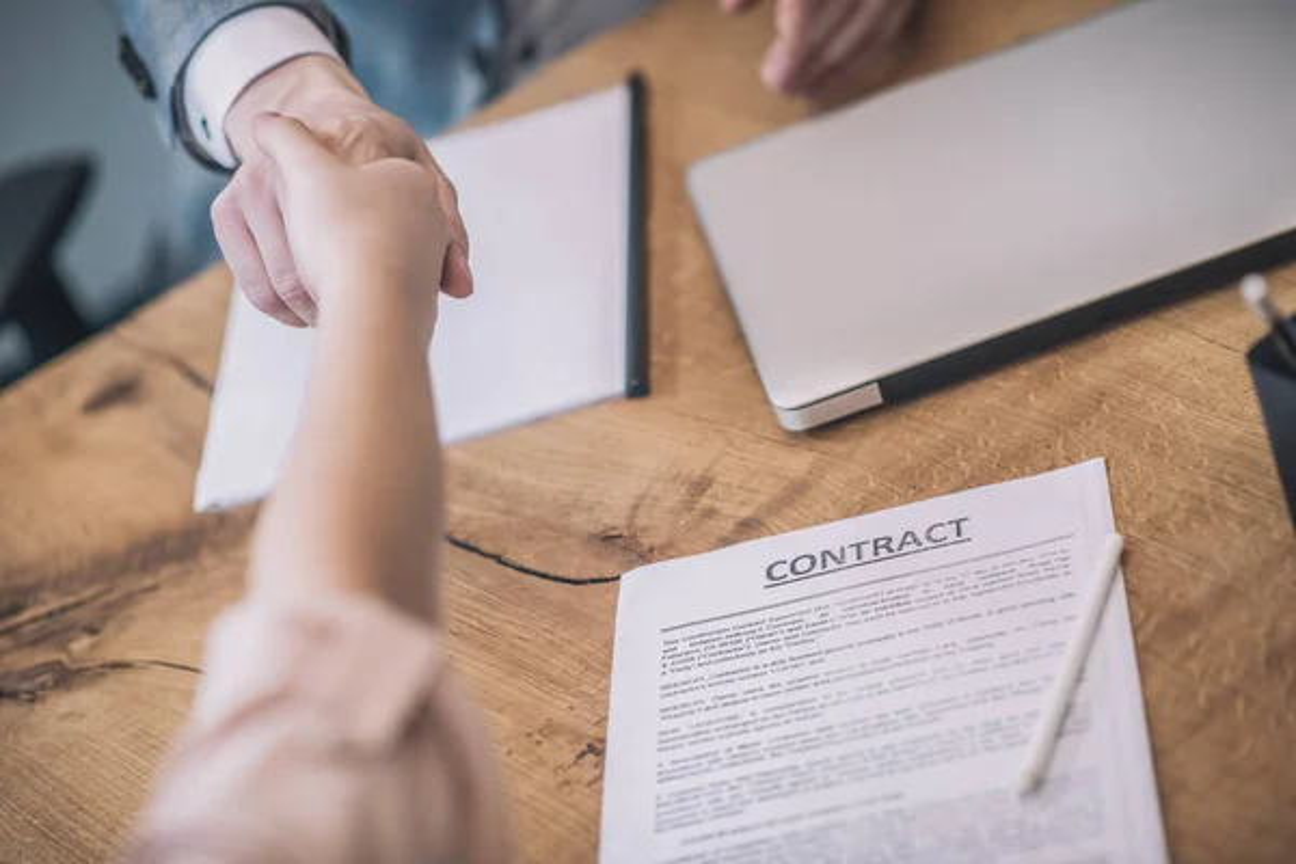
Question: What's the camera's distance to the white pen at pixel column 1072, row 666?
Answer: 33.3 in

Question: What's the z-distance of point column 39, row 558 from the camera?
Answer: 45.3 in

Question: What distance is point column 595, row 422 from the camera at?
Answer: 42.1 in

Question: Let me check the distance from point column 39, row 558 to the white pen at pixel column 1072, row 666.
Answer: 24.0 in

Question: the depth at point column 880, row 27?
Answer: 47.8 in

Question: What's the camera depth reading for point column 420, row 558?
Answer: 29.9 in

